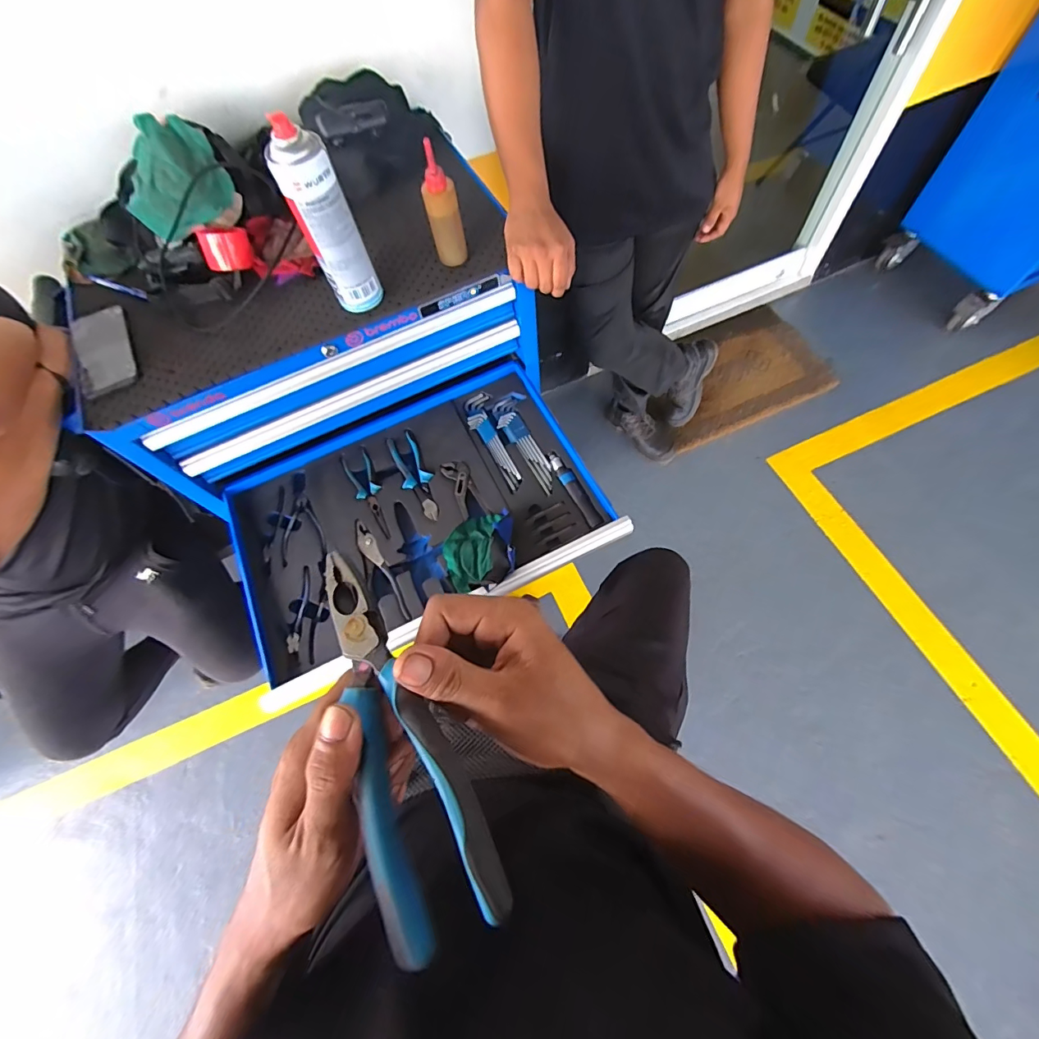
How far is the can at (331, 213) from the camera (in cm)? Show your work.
Opposite edges: (274, 112), (373, 309)
Physical span across the line of sight: about 28.1 cm
Span in the image = sqrt((373 - 274)^2 + (309 - 112)^2) = 220 px
Focal length: about 470 px
Distance from the camera = focal length * physical span / span in the image = 470 * 28.1 / 220 = 60.0 cm
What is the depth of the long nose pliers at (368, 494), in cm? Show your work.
Opposite edges: (342, 454), (390, 538)
Physical span across the line of sight: about 17.1 cm
Span in the image = sqrt((390 - 342)^2 + (538 - 454)^2) = 97 px
Distance from the camera = focal length * physical span / span in the image = 470 * 17.1 / 97 = 82.9 cm
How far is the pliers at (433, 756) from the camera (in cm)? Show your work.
Opposite edges: (325, 559), (434, 950)
Physical span across the line of sight: about 20.9 cm
Span in the image = sqrt((434 - 325)^2 + (950 - 559)^2) = 406 px
Distance from the camera = focal length * physical span / span in the image = 470 * 20.9 / 406 = 24.2 cm
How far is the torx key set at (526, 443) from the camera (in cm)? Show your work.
Opposite edges: (510, 394), (548, 495)
Physical span across the line of sight: about 19.9 cm
Span in the image = sqrt((548 - 510)^2 + (495 - 394)^2) = 108 px
Distance from the camera = focal length * physical span / span in the image = 470 * 19.9 / 108 = 86.6 cm
